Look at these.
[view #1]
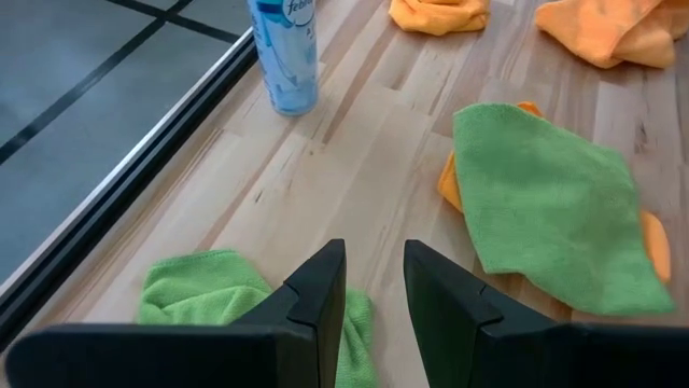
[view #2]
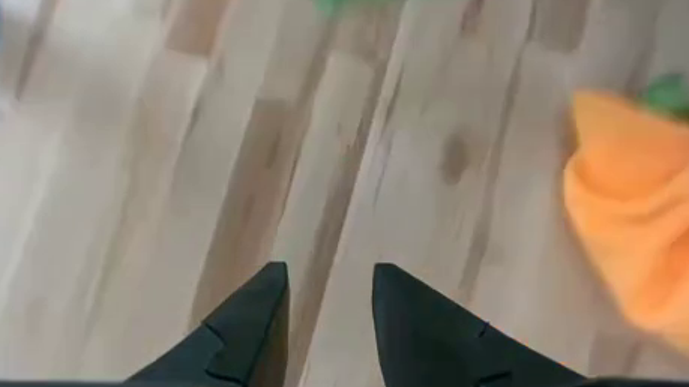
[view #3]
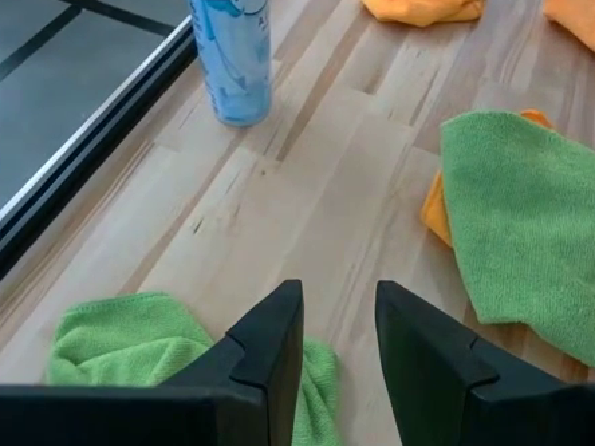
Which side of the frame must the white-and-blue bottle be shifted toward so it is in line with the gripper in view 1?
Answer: right
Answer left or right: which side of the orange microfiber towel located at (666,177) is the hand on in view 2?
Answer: left
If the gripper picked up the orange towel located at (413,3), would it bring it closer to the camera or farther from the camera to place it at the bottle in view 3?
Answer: closer
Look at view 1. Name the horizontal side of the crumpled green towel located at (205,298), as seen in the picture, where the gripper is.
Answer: right
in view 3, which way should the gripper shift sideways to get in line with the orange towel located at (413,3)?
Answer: right
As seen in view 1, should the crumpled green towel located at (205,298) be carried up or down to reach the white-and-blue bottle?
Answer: up
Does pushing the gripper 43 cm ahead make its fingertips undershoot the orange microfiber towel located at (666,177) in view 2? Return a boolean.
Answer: false
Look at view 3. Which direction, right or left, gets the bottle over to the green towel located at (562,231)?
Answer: right
